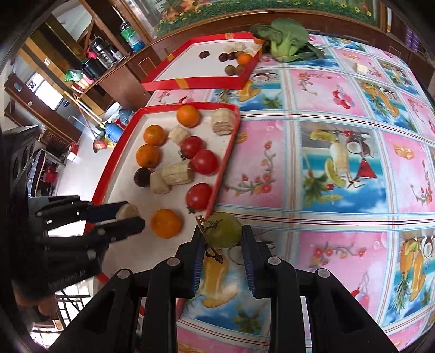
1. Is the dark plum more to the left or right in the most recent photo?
left
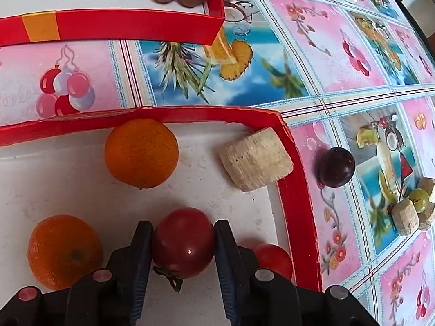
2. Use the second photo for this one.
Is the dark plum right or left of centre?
right
